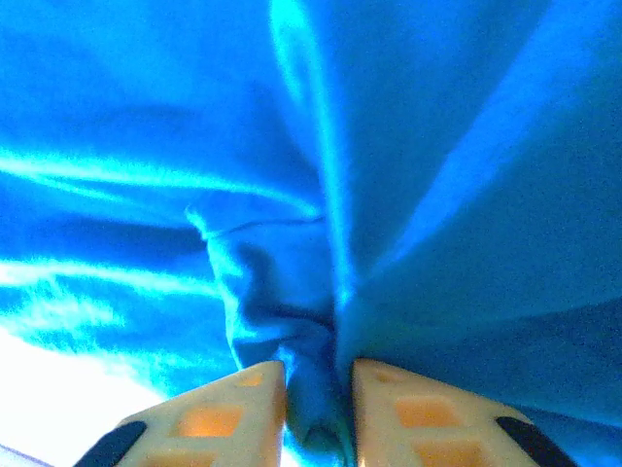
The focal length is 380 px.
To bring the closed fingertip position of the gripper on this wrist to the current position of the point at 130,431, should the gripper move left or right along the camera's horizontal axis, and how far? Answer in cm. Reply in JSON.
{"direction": "left", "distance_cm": 3.1}

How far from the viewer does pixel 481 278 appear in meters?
0.088

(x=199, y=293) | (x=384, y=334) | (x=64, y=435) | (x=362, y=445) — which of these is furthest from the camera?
(x=64, y=435)

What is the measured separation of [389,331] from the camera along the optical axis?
0.092m

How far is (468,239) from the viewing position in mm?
85

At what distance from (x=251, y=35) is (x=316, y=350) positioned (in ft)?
0.250

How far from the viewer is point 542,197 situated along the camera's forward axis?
80 mm

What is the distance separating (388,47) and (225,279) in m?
0.069

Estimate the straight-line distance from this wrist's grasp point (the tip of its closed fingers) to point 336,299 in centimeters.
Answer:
2.0

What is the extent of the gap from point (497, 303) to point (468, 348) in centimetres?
1.4

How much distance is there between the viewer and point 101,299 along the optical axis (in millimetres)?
134

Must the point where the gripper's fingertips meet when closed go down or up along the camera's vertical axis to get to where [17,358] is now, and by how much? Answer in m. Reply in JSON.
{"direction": "down", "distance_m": 0.026}

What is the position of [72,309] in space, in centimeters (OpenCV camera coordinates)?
(-8.9, 2.8, 13.9)

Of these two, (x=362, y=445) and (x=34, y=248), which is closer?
(x=362, y=445)

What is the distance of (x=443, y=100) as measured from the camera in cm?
7.7

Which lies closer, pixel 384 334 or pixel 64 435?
pixel 384 334

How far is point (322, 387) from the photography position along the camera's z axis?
89mm

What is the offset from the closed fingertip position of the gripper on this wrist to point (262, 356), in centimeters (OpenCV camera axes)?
(-1.5, -0.1, 1.2)

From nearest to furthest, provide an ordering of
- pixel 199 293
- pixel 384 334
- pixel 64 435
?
pixel 384 334 → pixel 199 293 → pixel 64 435

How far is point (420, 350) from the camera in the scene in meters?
0.094

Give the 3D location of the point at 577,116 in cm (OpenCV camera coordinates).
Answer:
(5.1, -2.2, 7.2)

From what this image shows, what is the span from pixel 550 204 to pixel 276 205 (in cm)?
6.2

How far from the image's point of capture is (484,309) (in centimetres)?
9.0

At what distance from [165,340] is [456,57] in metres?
0.123

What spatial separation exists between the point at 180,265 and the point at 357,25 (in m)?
0.082

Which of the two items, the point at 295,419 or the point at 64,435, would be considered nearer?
the point at 295,419

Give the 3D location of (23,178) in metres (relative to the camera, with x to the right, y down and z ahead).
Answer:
(-0.090, -0.017, 0.116)
